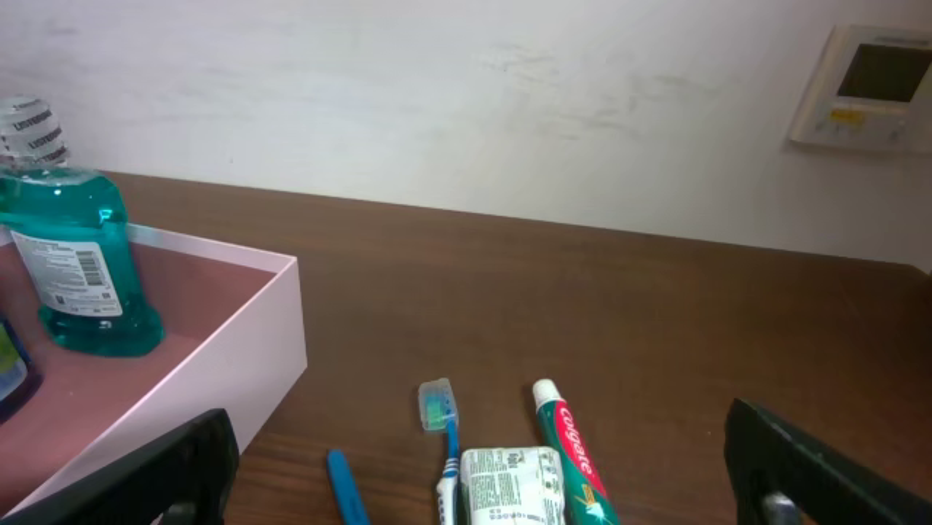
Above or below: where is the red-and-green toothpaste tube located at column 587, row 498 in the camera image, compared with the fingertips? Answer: below
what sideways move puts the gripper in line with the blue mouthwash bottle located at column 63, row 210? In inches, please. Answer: 9.3 inches to the left
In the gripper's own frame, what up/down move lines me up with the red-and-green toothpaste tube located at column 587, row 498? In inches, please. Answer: 6.0 inches down
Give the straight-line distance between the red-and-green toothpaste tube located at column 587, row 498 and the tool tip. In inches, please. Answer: approx. 7.8 inches
